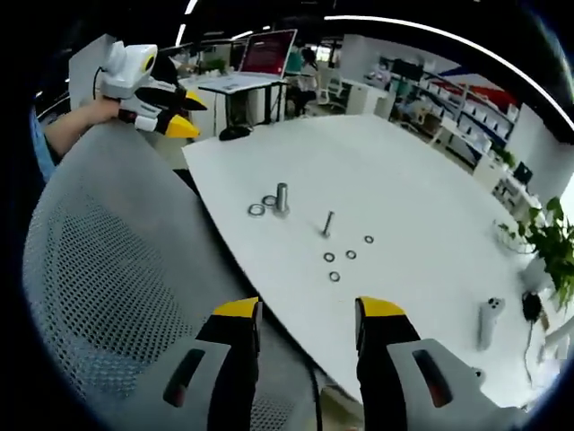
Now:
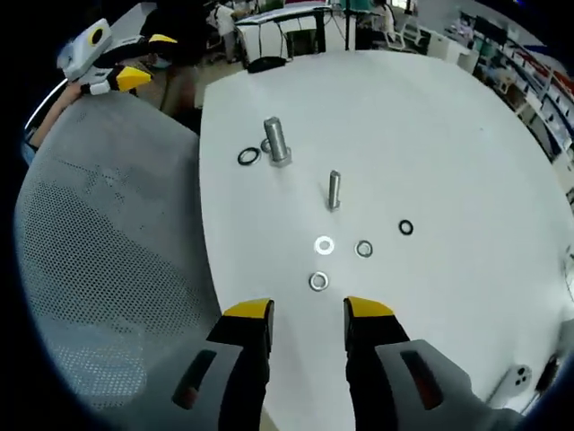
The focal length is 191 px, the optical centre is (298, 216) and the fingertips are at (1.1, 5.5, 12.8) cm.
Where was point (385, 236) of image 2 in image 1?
[359, 246]
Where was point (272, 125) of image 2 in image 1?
[282, 188]
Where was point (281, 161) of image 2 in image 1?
[284, 211]
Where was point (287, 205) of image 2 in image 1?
[297, 238]
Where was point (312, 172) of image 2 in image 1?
[306, 215]
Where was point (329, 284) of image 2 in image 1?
[339, 278]
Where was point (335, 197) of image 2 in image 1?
[328, 228]
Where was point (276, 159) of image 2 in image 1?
[281, 210]
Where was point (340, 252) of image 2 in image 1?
[338, 259]
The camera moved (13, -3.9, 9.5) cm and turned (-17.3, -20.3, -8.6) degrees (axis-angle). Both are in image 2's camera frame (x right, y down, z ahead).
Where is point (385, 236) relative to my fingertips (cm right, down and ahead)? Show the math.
Match in image 1: (359, 246)
Lens distortion: small
Without the rotation = (359, 246) rotated by (17.3, 20.3, 8.6) degrees = (444, 204)
Disparity in x = 444 − 385 = 59 px
Pixels from centre = 444 − 298 = 146 px
Depth = (focal length × move right − pixels from centre × move ahead) / disparity = (191 × 13 − 146 × 9.5) / 59 = (2483 − 1387) / 59 = 1096 / 59 = 18.6 cm
Right of the camera ≈ 9.1 cm
Down from the camera ≈ 2.1 cm
From the fingertips = (right, down, depth) − fingertips = (9.1, 2.1, 18.6) − (1.1, 5.5, 12.8) = (8.0, -3.4, 5.8) cm
Between the fingers? no
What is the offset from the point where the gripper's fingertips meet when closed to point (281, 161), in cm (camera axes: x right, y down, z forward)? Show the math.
Match in image 1: (284, 211)
Lens distortion: small
Without the rotation = (284, 211) rotated by (17.3, 20.3, 8.6) degrees = (360, 152)
Disparity in x = 360 − 281 = 79 px
Pixels from centre = 360 − 298 = 62 px
Depth = (focal length × move right − pixels from centre × move ahead) / disparity = (191 × 13 − 62 × 9.5) / 79 = (2483 − 589) / 79 = 1894 / 79 = 24.0 cm
Right of the camera ≈ -2.2 cm
Down from the camera ≈ -7.2 cm
From the fingertips = (right, down, depth) − fingertips = (-2.2, -7.2, 24.0) − (1.1, 5.5, 12.8) = (-3.3, -12.7, 11.2) cm
Between the fingers? no
